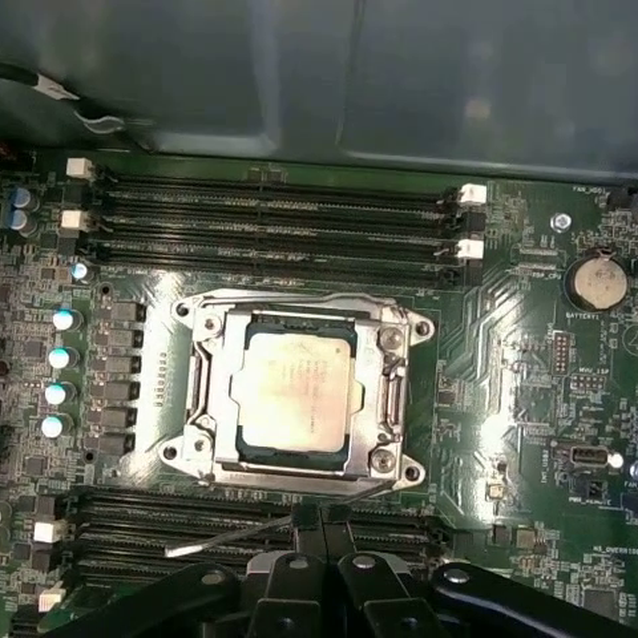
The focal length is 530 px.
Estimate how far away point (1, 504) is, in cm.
20.4
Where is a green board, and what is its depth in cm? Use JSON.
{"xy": [503, 332], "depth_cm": 20.6}
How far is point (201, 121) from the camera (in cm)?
19.5
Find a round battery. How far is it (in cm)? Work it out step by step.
Pixel: (593, 279)
Edges: (570, 302), (620, 264)
Size in pixels = √((620 - 570)² + (302 - 264)²) = 63 px
Real size ≈ 2.3 cm
Depth = focal length · real size / size in pixels = 530 · 2.3 / 63 = 19.3 cm
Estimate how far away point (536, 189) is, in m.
0.21
